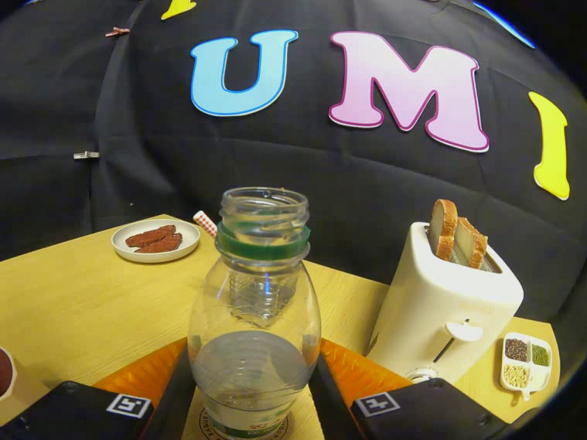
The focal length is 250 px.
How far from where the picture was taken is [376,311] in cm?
36.2

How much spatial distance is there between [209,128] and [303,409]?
0.697 m

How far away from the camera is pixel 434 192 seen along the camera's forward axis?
463 mm

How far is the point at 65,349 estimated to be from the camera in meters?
0.170

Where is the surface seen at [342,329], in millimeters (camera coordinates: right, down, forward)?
(73, 169, 315)

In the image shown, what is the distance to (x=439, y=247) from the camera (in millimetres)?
219

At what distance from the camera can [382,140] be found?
47.7 centimetres

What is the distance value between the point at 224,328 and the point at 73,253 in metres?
0.581

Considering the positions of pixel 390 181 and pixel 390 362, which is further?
pixel 390 181

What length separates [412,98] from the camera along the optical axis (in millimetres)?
428

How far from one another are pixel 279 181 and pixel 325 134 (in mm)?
163

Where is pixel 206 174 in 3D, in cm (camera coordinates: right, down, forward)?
(-23.3, -14.7, 65.6)

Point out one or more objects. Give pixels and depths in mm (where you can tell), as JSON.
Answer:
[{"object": "white toaster", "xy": [441, 313], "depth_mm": 166}, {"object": "wooden table", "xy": [62, 313], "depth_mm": 228}, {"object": "clear plastic bottle", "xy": [254, 321]}]

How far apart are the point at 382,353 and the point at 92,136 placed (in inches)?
46.44

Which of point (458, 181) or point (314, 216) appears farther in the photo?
point (314, 216)

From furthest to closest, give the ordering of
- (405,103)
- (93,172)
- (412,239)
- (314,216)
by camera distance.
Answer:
(93,172) > (314,216) > (405,103) > (412,239)

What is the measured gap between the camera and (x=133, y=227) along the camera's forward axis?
538 millimetres

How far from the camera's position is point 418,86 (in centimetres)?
41.6
